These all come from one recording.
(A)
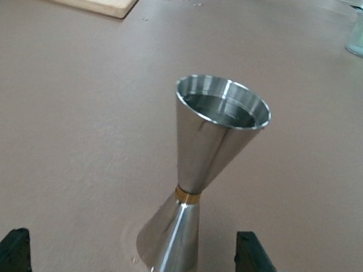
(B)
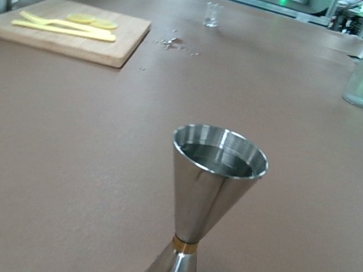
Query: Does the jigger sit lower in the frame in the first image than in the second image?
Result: No.
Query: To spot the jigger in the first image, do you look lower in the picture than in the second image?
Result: No.
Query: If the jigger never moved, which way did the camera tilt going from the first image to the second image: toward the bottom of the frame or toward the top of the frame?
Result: Toward the top of the frame.
